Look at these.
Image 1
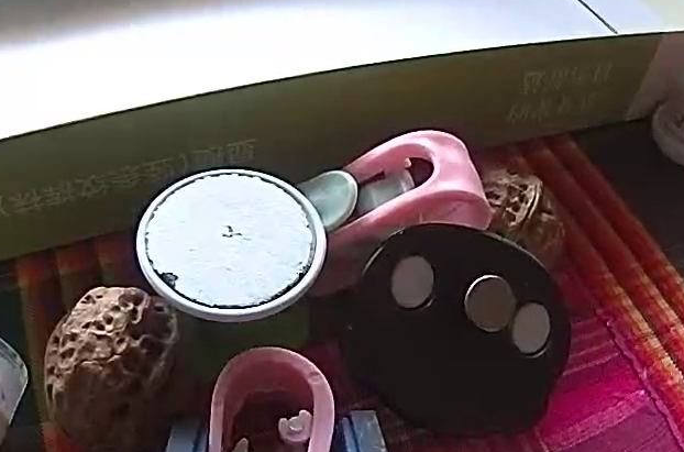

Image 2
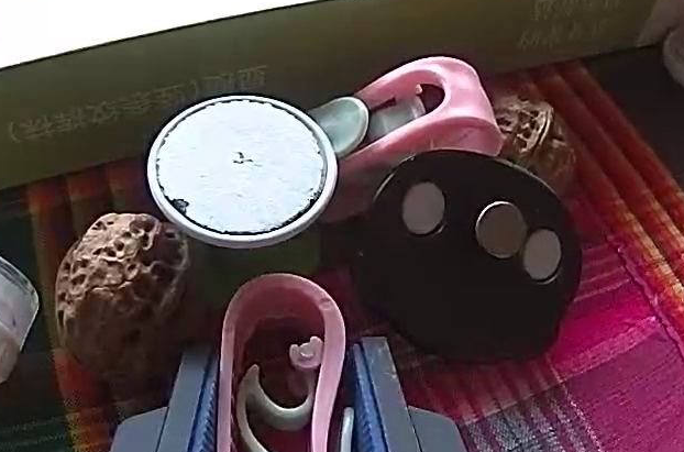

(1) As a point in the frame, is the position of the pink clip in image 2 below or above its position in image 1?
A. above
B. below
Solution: A
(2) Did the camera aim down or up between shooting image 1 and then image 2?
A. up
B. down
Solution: B
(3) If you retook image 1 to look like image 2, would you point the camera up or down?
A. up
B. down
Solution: B
